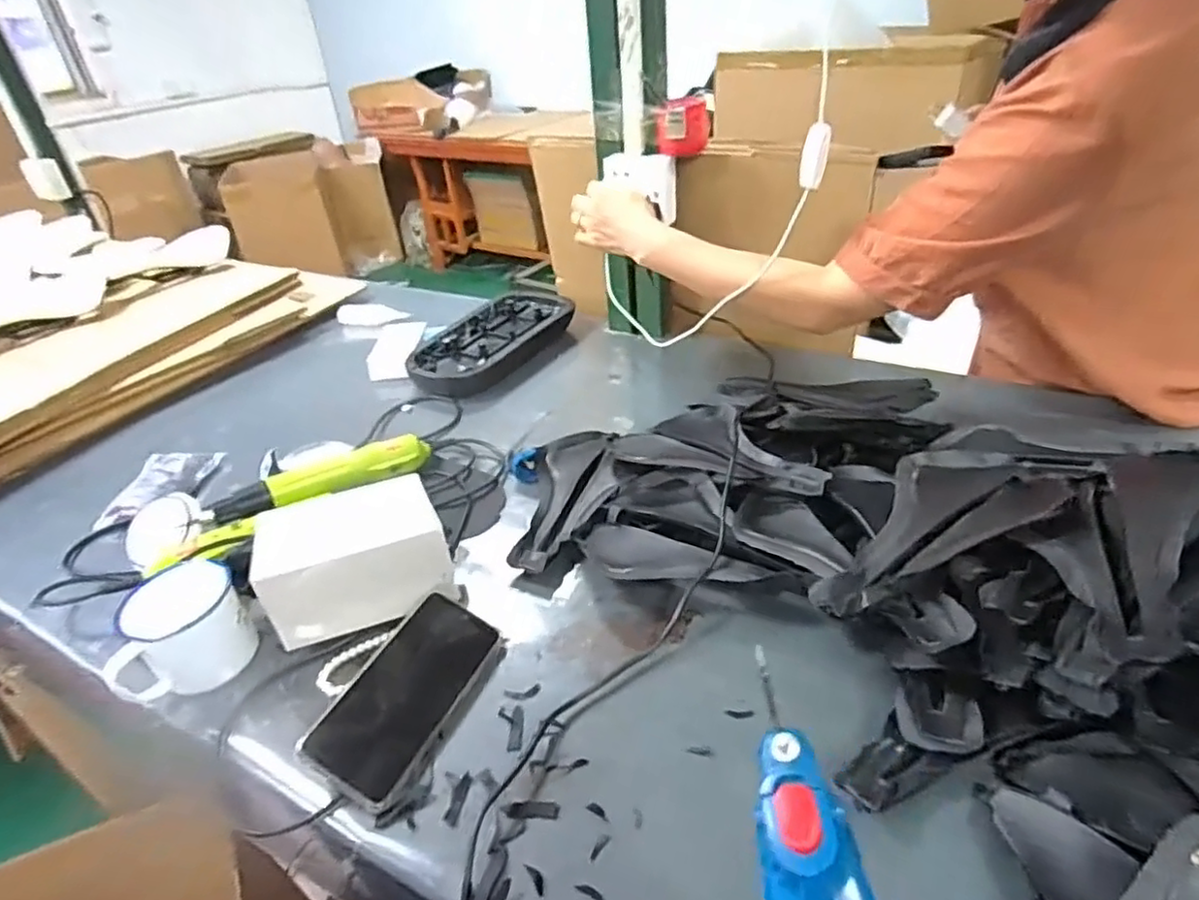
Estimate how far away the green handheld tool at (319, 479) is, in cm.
74.6
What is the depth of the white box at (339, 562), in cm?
61.3
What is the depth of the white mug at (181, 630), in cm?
56.5
